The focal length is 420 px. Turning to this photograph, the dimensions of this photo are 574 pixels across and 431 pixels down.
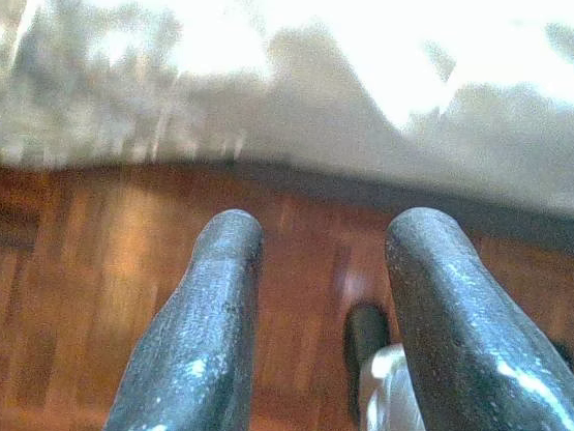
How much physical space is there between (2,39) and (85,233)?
438mm

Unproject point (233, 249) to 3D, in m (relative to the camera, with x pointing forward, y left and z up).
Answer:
(0.081, 0.010, -0.007)

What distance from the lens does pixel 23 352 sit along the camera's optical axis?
0.706 metres

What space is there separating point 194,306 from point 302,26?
0.225 meters

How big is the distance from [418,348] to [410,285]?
0.041 ft

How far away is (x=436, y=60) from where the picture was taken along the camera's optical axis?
0.814 ft

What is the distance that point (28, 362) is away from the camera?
2.318 ft

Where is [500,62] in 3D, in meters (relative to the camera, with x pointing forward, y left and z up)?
(0.239, -0.124, 0.089)

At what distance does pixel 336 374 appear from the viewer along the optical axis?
2.190 ft

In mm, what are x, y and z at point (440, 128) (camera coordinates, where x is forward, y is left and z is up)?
(298, -110, 62)

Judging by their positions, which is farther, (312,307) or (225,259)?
(312,307)

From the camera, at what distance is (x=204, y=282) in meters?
0.070

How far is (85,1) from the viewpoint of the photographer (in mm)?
260

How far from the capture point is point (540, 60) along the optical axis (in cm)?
23.5

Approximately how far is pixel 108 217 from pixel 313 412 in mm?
458

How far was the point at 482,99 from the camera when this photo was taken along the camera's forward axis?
0.865 feet

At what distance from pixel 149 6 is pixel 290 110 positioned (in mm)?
114

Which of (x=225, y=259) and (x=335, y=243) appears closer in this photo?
(x=225, y=259)

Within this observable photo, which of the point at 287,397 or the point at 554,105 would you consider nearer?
the point at 554,105

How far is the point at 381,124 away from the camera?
12.14 inches

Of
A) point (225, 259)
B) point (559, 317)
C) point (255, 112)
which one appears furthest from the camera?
point (559, 317)

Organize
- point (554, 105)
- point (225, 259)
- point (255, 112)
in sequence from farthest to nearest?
point (255, 112) > point (554, 105) > point (225, 259)

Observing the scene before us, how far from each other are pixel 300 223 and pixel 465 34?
0.465 metres
